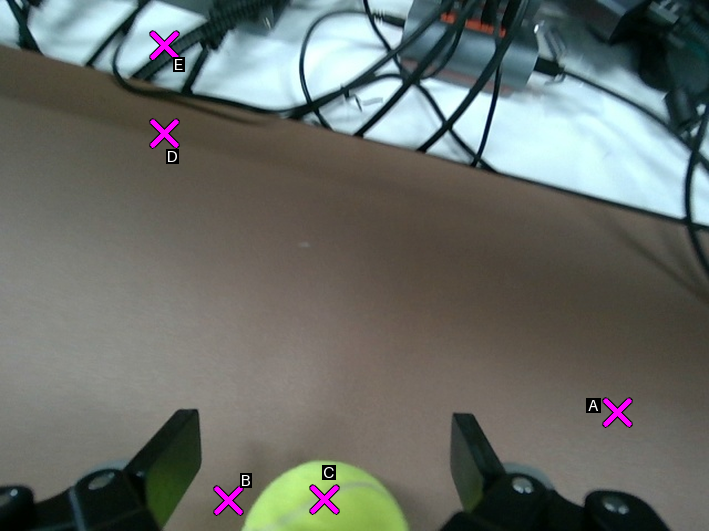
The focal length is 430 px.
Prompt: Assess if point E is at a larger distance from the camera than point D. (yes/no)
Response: Yes.

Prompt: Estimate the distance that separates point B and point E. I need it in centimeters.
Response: 32.9 cm.

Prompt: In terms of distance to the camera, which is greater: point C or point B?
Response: Point B.

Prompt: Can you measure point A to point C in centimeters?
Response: 18.0 cm.

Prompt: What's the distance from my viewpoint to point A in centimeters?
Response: 23.9 cm.

